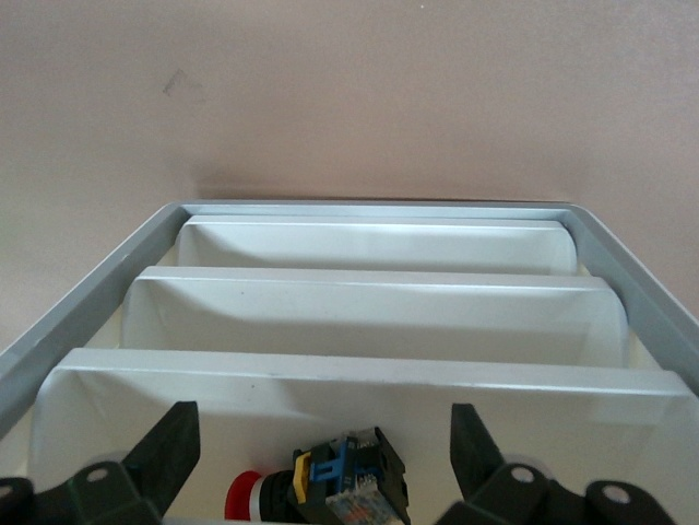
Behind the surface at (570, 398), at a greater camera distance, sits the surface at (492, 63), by 81 mm.
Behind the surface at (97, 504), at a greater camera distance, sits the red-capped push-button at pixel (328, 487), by 85 mm.
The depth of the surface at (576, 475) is 187 mm.
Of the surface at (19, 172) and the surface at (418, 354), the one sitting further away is the surface at (19, 172).
